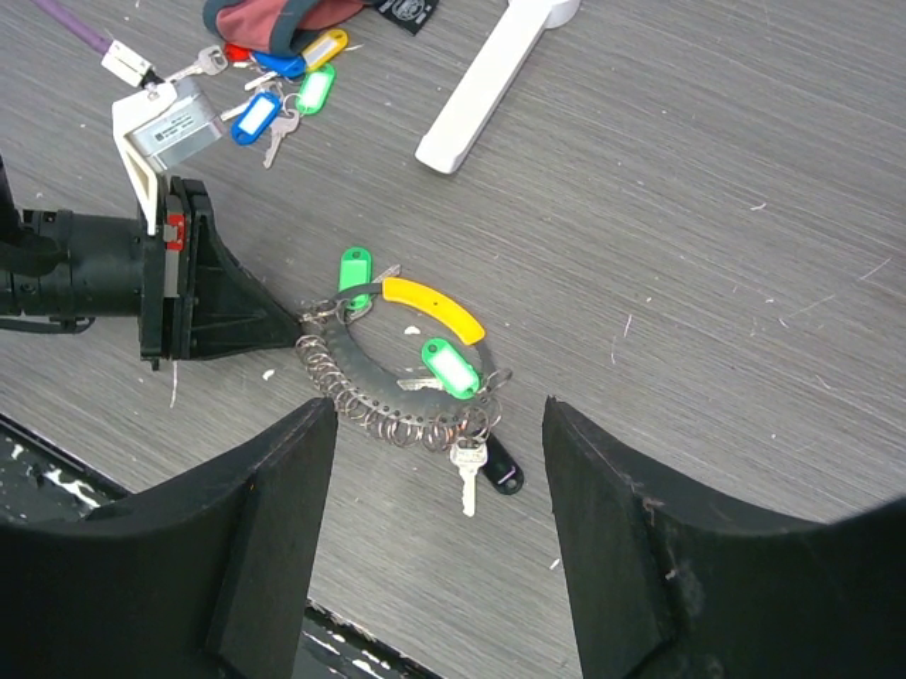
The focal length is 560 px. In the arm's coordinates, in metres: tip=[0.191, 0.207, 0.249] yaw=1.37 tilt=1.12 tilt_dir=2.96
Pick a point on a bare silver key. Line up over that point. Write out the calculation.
Bare silver key: at (470, 460)
Going straight down, the gripper lands at: (456, 455)
Error right in the image ≈ 0.010 m
Error up in the image ≈ -0.003 m
Image right, in the arm's axes = (cos(yaw), sin(yaw)) = (cos(1.37), sin(1.37)) = (0.199, 0.980)
Image up, in the arm's axes = (-sin(yaw), cos(yaw)) = (-0.980, 0.199)
Move = error right × image right + error up × image up = 0.010 × (0.199, 0.980) + (-0.003) × (-0.980, 0.199) = (0.005, 0.009) m
Target = tip + move = (0.191, 0.207) + (0.005, 0.009) = (0.196, 0.216) m
Length of the move = √(0.005² + 0.009²) = 0.010 m
Already lined up (within 0.02 m)? 0.010 < 0.02, so yes
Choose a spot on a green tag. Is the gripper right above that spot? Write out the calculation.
Green tag: at (319, 81)
Going straight down, the gripper lands at: (456, 455)
Error right in the image ≈ -0.107 m
Error up in the image ≈ 0.289 m
Image right, in the arm's axes = (cos(yaw), sin(yaw)) = (cos(1.37), sin(1.37)) = (0.199, 0.980)
Image up, in the arm's axes = (-sin(yaw), cos(yaw)) = (-0.980, 0.199)
Move = error right × image right + error up × image up = -0.107 × (0.199, 0.980) + 0.289 × (-0.980, 0.199) = (-0.305, -0.047) m
Target = tip + move = (0.191, 0.207) + (-0.305, -0.047) = (-0.114, 0.160) m
Length of the move = √((-0.305)² + (-0.047)²) = 0.309 m
Lined up (within 0.02 m)? 0.309 ≥ 0.02, so no
